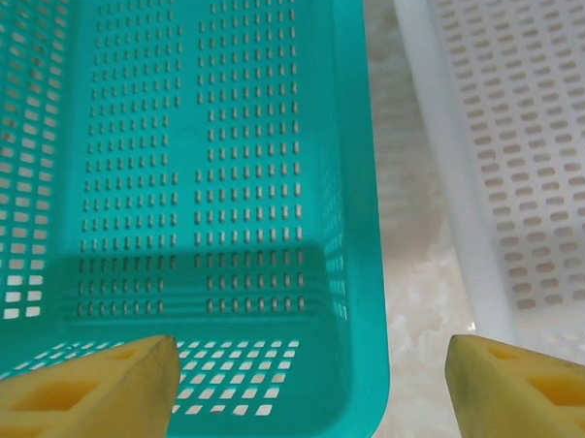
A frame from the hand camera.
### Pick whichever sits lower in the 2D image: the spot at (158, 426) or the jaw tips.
the spot at (158, 426)

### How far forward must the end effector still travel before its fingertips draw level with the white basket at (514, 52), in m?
0.202 m

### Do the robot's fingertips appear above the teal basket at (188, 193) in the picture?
nope

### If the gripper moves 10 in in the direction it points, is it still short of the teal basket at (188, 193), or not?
nope

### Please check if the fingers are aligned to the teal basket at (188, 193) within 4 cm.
nope

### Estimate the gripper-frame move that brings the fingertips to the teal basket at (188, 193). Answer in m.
left: 0.087 m; down: 0.036 m; forward: 0.183 m

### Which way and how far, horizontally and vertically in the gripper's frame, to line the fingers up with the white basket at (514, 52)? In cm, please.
right: 13.6 cm; up: 5.7 cm

